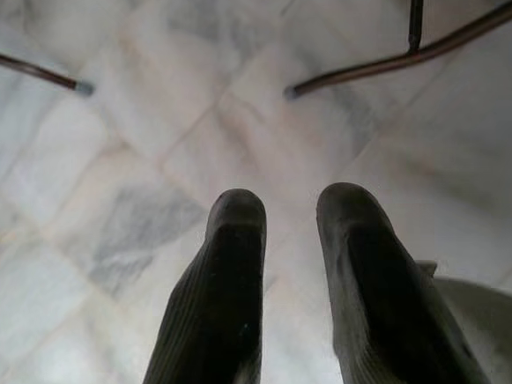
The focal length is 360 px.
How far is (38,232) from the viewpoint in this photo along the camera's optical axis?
2.389 feet

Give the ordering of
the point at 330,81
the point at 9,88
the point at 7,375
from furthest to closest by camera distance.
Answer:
the point at 9,88, the point at 7,375, the point at 330,81

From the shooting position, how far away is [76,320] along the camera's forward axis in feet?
2.27

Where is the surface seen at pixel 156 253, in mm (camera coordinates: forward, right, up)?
(681, -187, -114)

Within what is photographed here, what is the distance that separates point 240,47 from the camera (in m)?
0.71

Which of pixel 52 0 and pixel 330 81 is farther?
pixel 52 0

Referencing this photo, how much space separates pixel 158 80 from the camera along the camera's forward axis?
741 millimetres

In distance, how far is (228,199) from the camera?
0.10 m

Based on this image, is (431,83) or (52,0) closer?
(431,83)

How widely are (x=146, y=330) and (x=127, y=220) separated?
0.21 metres

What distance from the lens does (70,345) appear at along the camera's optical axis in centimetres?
69.0

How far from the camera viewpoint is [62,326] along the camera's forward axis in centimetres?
69.6

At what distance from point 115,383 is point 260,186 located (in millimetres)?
448

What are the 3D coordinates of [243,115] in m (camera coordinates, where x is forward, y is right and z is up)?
(0.690, -0.024, 0.145)

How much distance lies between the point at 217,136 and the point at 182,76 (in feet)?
0.50

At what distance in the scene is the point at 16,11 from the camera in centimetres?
84.4

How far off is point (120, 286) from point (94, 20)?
58.3 cm

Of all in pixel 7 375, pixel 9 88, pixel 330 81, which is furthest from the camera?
pixel 9 88

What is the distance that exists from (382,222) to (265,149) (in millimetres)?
602

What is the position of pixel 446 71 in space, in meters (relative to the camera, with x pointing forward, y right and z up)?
(0.666, 0.358, 0.227)

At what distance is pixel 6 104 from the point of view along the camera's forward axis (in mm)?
816

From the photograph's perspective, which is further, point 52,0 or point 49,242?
point 52,0

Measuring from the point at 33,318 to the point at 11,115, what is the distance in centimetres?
43.7
